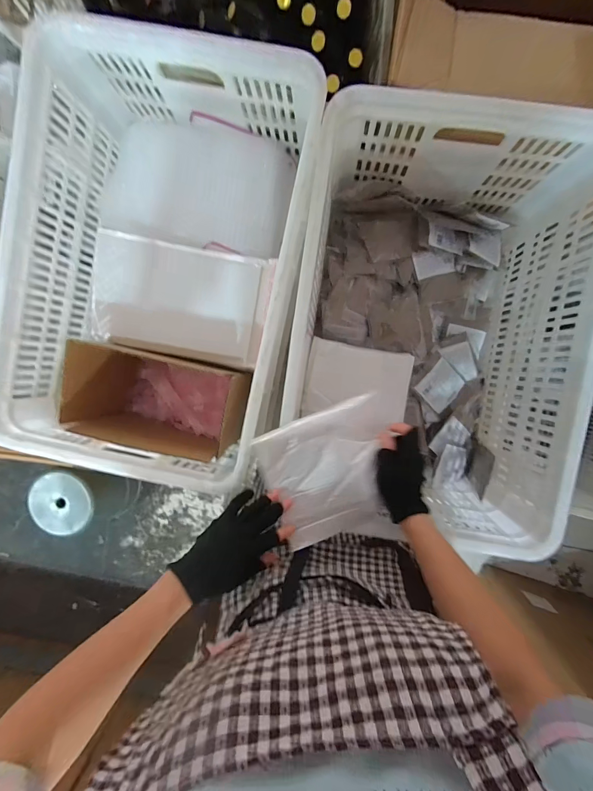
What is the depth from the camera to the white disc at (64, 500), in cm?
111.1
